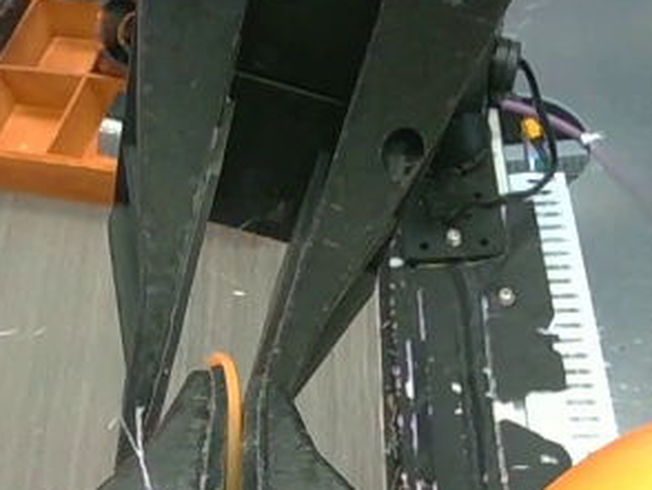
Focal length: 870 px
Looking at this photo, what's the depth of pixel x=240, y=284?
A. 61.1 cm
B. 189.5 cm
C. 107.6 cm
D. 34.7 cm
A. 61.1 cm
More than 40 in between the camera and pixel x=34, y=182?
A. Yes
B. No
B. No
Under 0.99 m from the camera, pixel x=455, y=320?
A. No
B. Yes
B. Yes
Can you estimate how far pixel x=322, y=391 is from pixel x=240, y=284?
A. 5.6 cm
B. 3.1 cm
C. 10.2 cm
C. 10.2 cm
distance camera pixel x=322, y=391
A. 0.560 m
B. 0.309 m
A. 0.560 m
